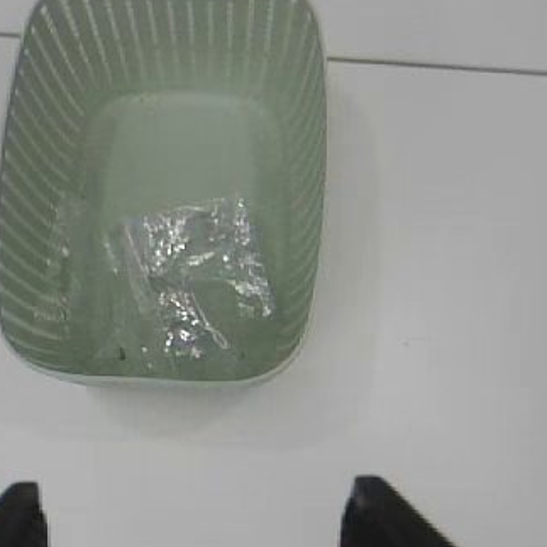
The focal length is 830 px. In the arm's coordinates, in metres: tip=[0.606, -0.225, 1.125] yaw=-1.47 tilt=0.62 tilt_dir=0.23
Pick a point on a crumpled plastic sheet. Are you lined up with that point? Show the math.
Crumpled plastic sheet: at (187, 278)
Spot straight below the gripper: (235, 491)
Offset right in the image ≈ -0.024 m
Offset up in the image ≈ 0.117 m
Image right, in the arm's axes = (cos(yaw), sin(yaw)) = (cos(-1.47), sin(-1.47)) = (0.101, -0.995)
Image up, in the arm's axes = (-sin(yaw), cos(yaw)) = (0.995, 0.101)
Move = offset right × image right + offset up × image up = -0.024 × (0.101, -0.995) + 0.117 × (0.995, 0.101) = (0.114, 0.036) m
New position = tip + move = (0.606, -0.225) + (0.114, 0.036) = (0.720, -0.189) m
Length of the move = √(0.114² + 0.036²) = 0.120 m
Lined up (within 0.02 m)? 0.120 ≥ 0.02, so no
